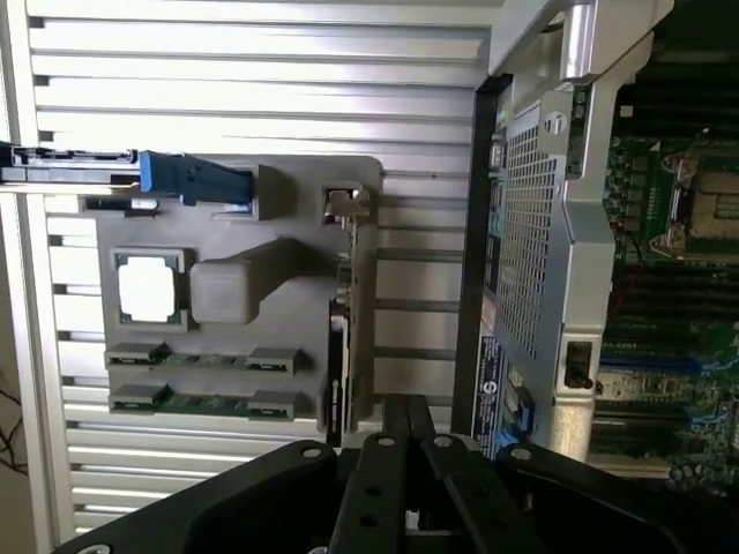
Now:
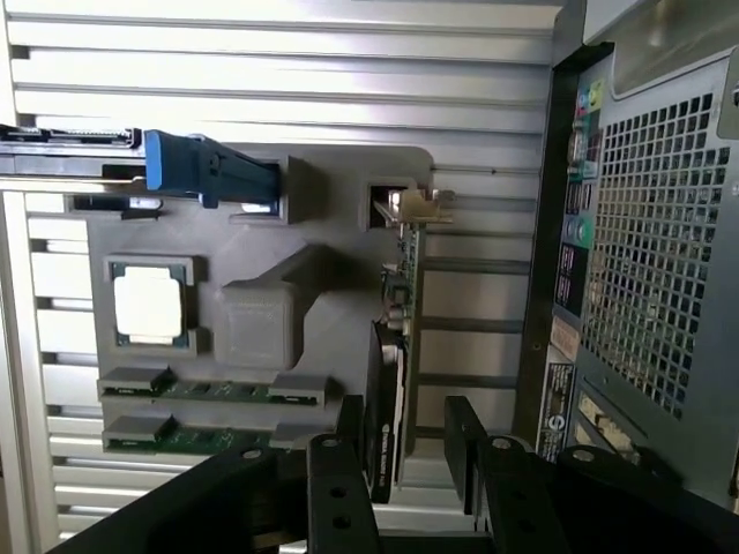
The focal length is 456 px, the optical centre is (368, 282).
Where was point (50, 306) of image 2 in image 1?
[65, 292]
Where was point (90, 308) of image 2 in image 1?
[99, 293]
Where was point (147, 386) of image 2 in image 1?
[145, 356]
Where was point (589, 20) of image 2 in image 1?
[492, 56]
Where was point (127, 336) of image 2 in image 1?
[129, 315]
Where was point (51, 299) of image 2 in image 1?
[66, 286]
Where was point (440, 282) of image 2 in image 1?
[391, 269]
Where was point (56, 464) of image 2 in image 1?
[69, 428]
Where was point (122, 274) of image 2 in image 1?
[125, 263]
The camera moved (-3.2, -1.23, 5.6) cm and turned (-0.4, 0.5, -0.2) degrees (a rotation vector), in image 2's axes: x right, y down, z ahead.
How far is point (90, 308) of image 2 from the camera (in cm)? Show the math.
Same point in image 1: (99, 293)
Lens distortion: small
Without the rotation = (99, 293) rotated by (0.4, -0.5, 0.2) degrees = (94, 289)
Disparity in y = 289 - 308 = -19 px
Pixels from centre = 289 - 282 = 7 px
Depth = (focal length · move down - pixels from centre · move ahead) / disparity = (456 · (-1.23) - 7 · 5.6) / (-19) = (-560.88 - 39.2) / (-19) = -600.08 / (-19) = 31.6 cm
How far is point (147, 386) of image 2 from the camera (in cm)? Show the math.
Same point in image 1: (145, 356)
Lens distortion: small
Without the rotation = (145, 356) rotated by (0.4, -0.5, 0.2) degrees = (140, 352)
Disparity in y = 352 - 386 = -34 px
Pixels from centre = 352 - 282 = 70 px
Depth = (focal length · move down - pixels from centre · move ahead) / disparity = (456 · (-1.23) - 70 · 5.6) / (-34) = (-560.88 - 392) / (-34) = -952.88 / (-34) = 28.0 cm
